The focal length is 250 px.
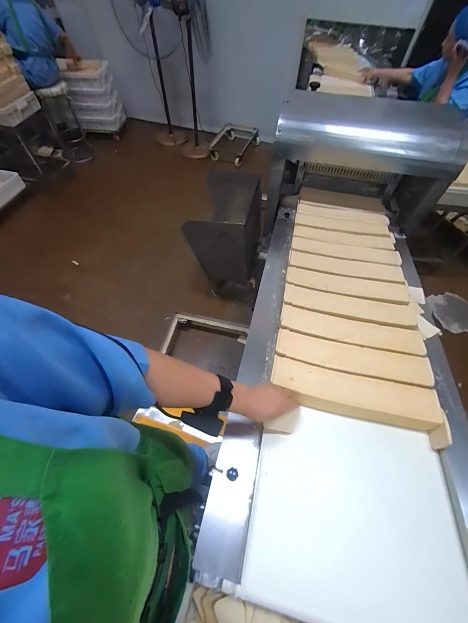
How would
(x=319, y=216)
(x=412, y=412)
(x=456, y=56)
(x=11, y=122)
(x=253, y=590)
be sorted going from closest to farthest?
(x=253, y=590) → (x=412, y=412) → (x=319, y=216) → (x=456, y=56) → (x=11, y=122)

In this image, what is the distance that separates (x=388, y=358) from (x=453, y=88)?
1.901 meters

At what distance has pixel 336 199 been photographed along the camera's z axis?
3.561 feet

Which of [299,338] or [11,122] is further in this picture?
[11,122]

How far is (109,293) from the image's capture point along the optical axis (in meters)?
2.027

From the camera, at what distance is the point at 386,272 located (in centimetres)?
80.0

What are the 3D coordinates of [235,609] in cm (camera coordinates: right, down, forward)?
(0.2, 59.3, 49.4)

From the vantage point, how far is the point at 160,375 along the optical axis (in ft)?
1.248

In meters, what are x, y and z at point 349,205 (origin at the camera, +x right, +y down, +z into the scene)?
(0.495, -0.458, 1.071)

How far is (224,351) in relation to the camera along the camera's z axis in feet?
5.366

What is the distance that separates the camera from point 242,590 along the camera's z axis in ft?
1.296

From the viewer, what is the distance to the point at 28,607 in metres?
0.140

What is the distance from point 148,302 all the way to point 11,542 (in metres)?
2.008

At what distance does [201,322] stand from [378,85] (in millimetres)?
2260

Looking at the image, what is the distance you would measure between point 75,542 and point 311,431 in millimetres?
491

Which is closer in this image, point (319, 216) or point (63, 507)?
point (63, 507)

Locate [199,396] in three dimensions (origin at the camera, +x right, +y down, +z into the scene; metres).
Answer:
(-0.056, 0.137, 0.400)

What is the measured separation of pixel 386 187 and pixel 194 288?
1404 millimetres

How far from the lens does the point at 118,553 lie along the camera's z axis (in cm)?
19.0

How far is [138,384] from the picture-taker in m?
0.309

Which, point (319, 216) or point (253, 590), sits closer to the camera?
point (253, 590)

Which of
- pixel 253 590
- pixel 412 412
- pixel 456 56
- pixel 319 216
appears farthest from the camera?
pixel 456 56

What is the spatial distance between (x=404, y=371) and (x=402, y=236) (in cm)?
67.3
